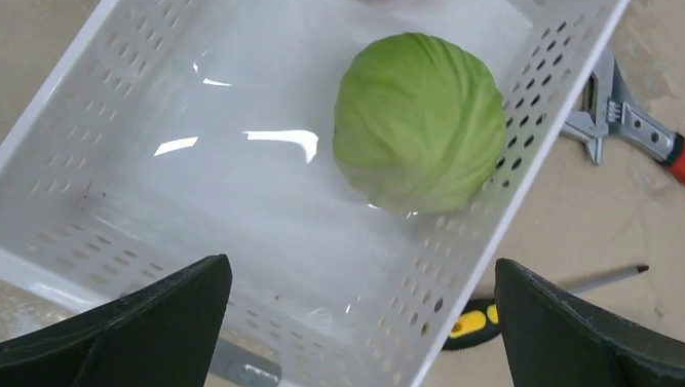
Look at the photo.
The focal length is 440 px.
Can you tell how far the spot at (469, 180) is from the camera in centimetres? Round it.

The distance between the camera and the spot at (469, 180) comes out to 23 centimetres.

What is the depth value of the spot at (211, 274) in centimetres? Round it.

Along the camera's viewing axis, the spot at (211, 274) is 13 centimetres out.

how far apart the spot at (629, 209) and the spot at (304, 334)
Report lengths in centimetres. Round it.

The 3D distance between the spot at (629, 209) and the spot at (304, 334) comes to 27 centimetres.

